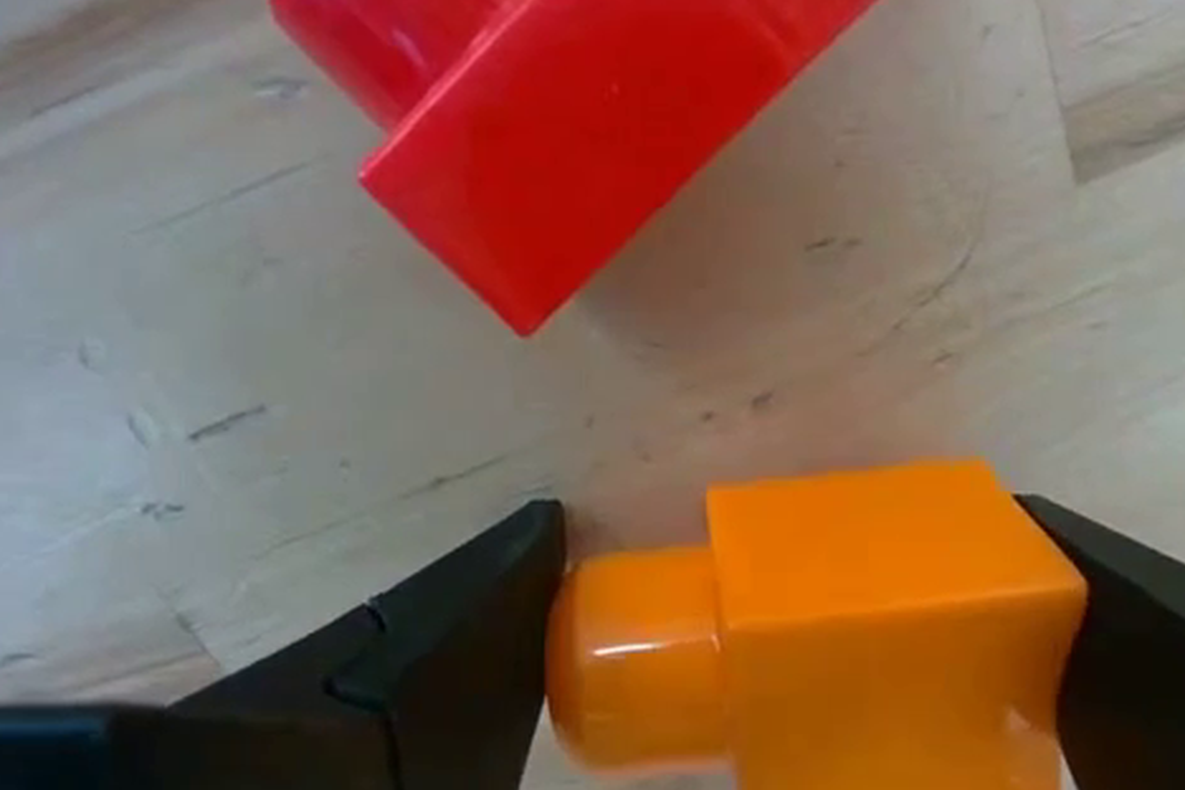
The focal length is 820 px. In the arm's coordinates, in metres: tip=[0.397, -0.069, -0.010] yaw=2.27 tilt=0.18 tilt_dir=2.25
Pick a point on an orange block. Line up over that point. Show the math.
Orange block: at (872, 621)
Where the gripper would land: (789, 530)
Error right in the picture ≈ 0.001 m
Error up in the picture ≈ 0.006 m (measured parallel to the ground, though from here the point appears below the landing spot)
Picture right, in the arm's axes = (cos(yaw), sin(yaw)) = (cos(2.27), sin(2.27)) = (-0.644, 0.765)
Picture up, in the arm's axes = (-sin(yaw), cos(yaw)) = (-0.765, -0.644)
Move = error right × picture right + error up × picture up = 0.001 × (-0.644, 0.765) + 0.006 × (-0.765, -0.644) = (-0.005, -0.003) m
New position = tip + move = (0.397, -0.069) + (-0.005, -0.003) = (0.392, -0.072) m
Length of the move = √((-0.005)² + (-0.003)²) = 0.006 m
Lined up to begin with (within 0.02 m)? 0.006 < 0.02, so yes
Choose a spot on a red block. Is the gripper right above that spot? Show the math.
Red block: at (619, 77)
Where the gripper would land: (789, 530)
Error right in the picture ≈ -0.022 m
Error up in the picture ≈ 0.056 m
Picture right, in the arm's axes = (cos(yaw), sin(yaw)) = (cos(2.27), sin(2.27)) = (-0.644, 0.765)
Picture up, in the arm's axes = (-sin(yaw), cos(yaw)) = (-0.765, -0.644)
Move = error right × picture right + error up × picture up = -0.022 × (-0.644, 0.765) + 0.056 × (-0.765, -0.644) = (-0.029, -0.053) m
New position = tip + move = (0.397, -0.069) + (-0.029, -0.053) = (0.368, -0.122) m
Length of the move = √((-0.029)² + (-0.053)²) = 0.060 m
Lined up (within 0.02 m)? 0.060 ≥ 0.02, so no
